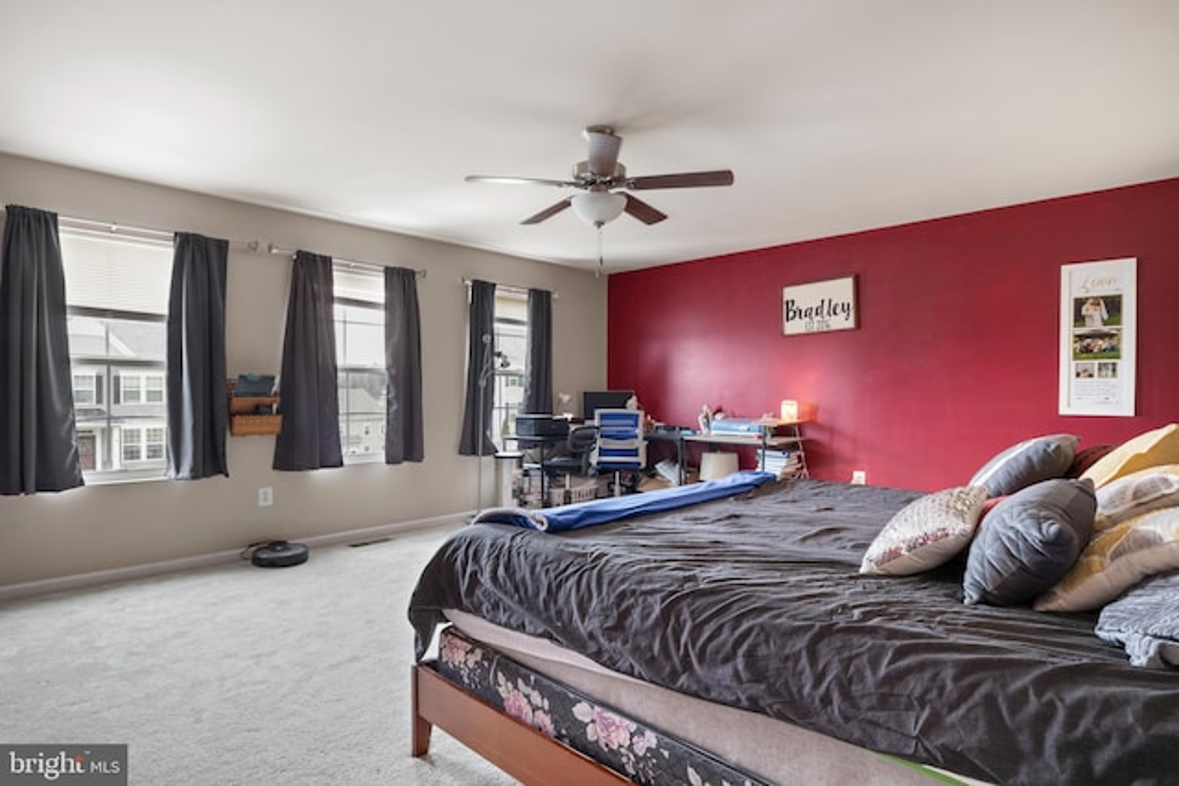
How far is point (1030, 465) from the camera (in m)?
2.178
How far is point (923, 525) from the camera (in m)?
1.637
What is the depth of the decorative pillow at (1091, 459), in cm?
238.1
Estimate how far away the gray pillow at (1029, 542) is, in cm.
137.5
